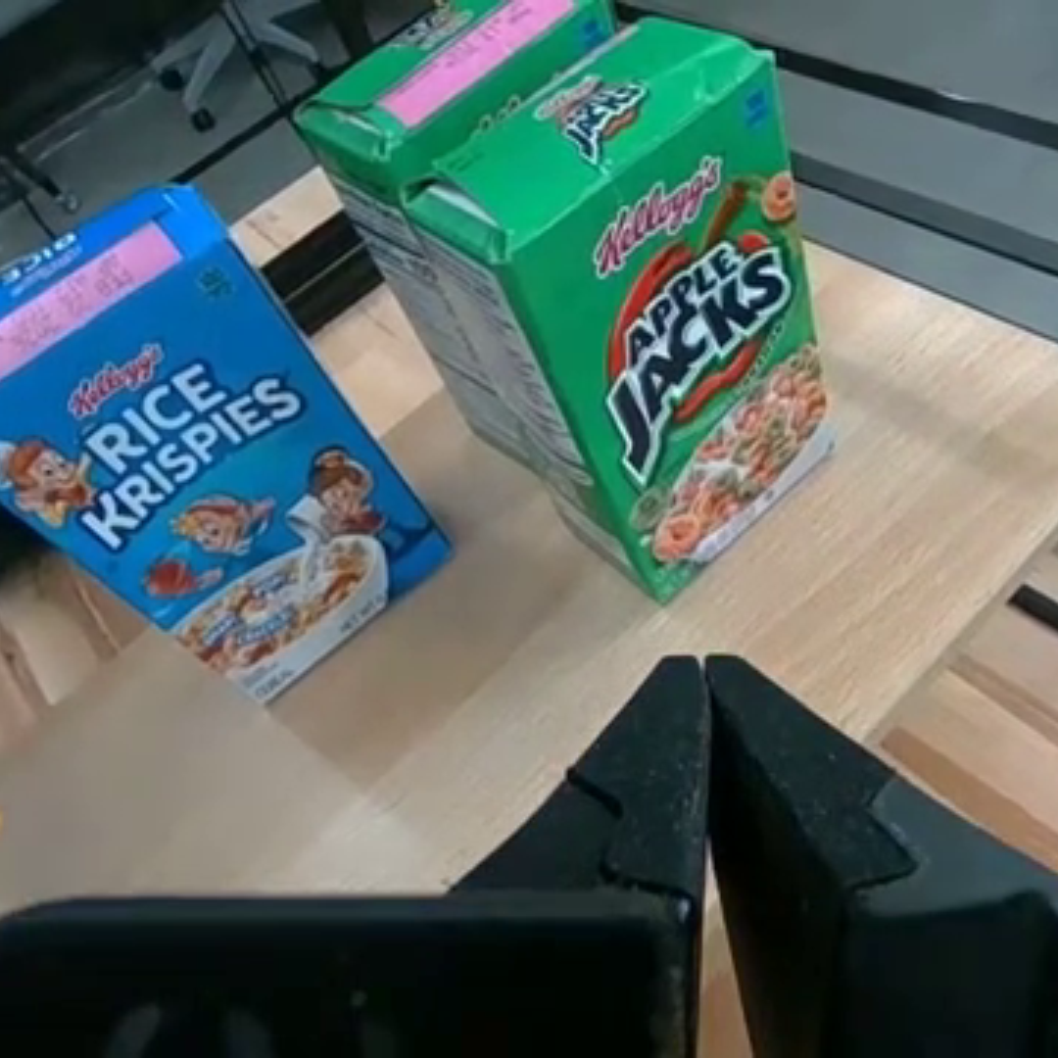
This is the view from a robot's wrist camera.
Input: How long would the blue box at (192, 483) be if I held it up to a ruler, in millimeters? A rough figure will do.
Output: Approximately 127 millimetres.
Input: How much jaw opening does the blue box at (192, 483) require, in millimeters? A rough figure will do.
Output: Just about 72 millimetres.
